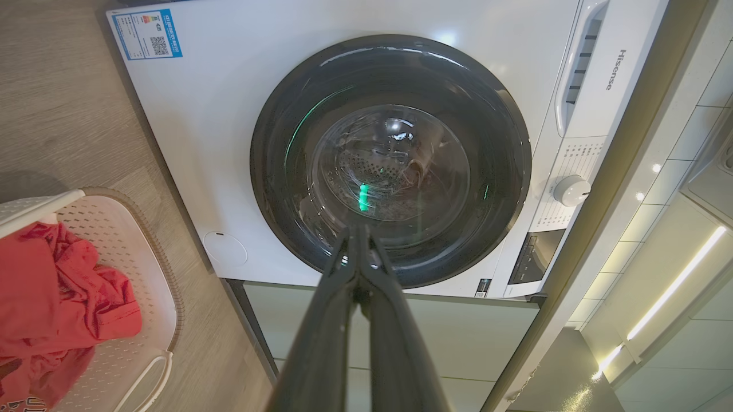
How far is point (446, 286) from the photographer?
2.117 ft

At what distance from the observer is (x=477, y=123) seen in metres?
0.41

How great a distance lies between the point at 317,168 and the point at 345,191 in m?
0.07

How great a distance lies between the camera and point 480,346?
0.78 meters

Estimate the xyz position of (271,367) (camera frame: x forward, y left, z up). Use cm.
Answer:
(106.6, 36.1, -65.4)

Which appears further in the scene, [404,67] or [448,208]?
[448,208]

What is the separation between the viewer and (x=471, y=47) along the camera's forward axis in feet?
1.24

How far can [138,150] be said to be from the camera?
530mm

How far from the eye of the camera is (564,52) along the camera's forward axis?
367mm

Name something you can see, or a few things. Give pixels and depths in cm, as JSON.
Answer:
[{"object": "basket", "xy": [123, 251], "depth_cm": 40.6}]

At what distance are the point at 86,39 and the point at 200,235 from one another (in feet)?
1.41

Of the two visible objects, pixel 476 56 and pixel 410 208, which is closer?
pixel 476 56

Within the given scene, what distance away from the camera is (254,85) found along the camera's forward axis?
0.45m

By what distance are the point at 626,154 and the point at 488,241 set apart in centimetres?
25.5

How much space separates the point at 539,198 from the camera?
48.9 centimetres

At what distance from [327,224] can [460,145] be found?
0.29 meters

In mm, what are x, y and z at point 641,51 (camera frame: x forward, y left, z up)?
(355, -370, 196)

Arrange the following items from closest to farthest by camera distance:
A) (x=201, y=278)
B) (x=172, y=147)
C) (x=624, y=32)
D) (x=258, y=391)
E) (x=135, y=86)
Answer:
(x=624, y=32), (x=135, y=86), (x=172, y=147), (x=201, y=278), (x=258, y=391)
